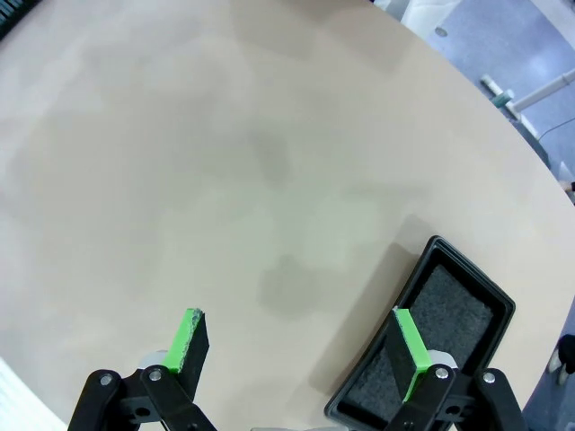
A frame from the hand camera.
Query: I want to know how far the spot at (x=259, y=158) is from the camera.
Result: About 28.4 centimeters.
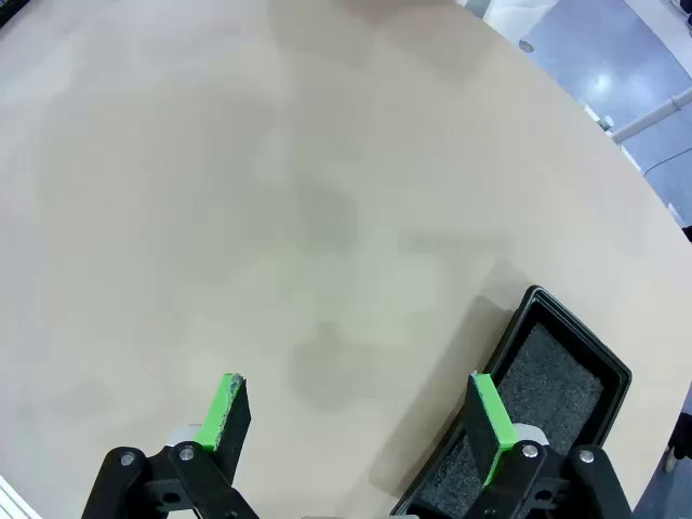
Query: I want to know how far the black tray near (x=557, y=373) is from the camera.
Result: About 26.1 centimeters.
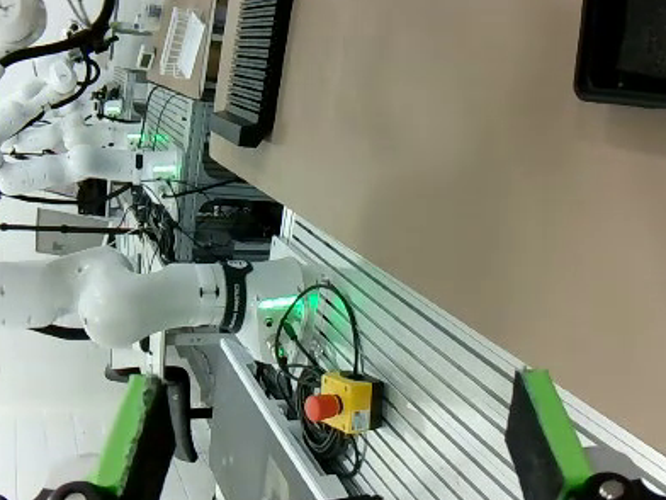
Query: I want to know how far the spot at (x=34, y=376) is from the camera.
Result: About 423.2 centimeters.
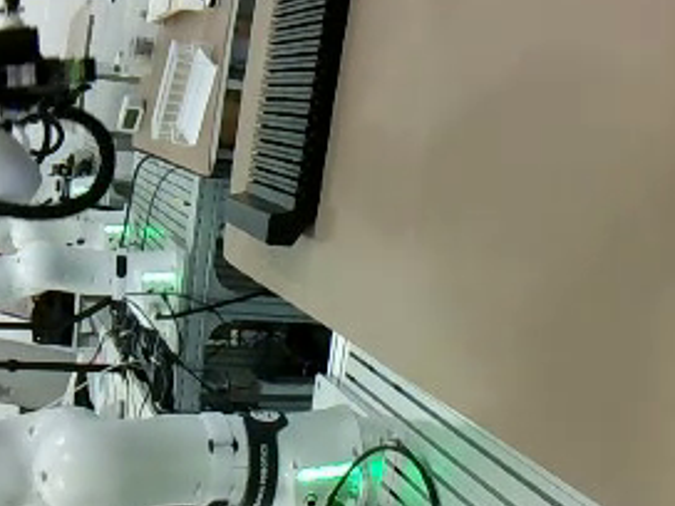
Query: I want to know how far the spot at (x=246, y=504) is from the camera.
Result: About 103.3 centimeters.
